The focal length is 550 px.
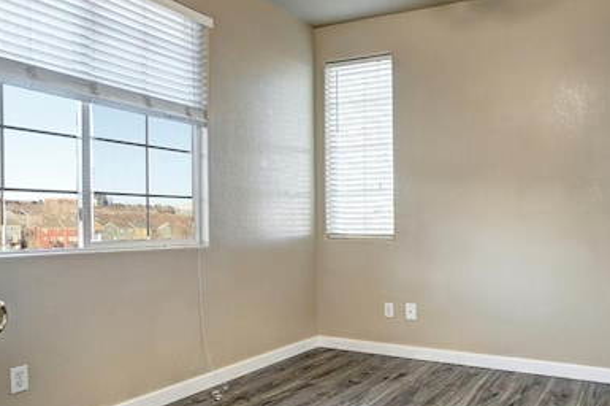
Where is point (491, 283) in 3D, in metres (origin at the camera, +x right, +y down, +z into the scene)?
(1.36, 0.58, 3.87)

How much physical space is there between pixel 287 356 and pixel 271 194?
1259 millimetres

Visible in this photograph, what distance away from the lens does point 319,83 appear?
4.68 meters

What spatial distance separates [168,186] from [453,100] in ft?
7.10

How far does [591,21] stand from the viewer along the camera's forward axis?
3532 millimetres

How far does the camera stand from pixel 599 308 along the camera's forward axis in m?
3.48

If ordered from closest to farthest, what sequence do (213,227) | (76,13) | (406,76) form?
1. (76,13)
2. (213,227)
3. (406,76)

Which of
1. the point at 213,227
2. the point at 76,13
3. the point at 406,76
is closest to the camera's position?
the point at 76,13

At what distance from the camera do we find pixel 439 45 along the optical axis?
13.5 feet

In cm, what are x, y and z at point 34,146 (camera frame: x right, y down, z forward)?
(-126, -26, 268)

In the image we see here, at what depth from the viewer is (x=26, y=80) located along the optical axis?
2566 millimetres

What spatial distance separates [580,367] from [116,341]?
2.93 metres

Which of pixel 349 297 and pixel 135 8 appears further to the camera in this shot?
pixel 349 297

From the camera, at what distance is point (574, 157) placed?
3.57 meters

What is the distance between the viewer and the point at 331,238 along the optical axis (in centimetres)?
461

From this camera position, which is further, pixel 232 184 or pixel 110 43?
pixel 232 184

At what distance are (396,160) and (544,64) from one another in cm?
128

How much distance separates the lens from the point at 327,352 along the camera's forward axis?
14.4 feet

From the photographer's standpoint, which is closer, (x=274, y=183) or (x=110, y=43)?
(x=110, y=43)

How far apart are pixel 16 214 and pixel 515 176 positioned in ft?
10.0

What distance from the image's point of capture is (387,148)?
14.3 ft

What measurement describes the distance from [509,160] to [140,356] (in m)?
2.73

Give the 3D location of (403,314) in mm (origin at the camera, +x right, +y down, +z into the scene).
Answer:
(779, 881, 4241)
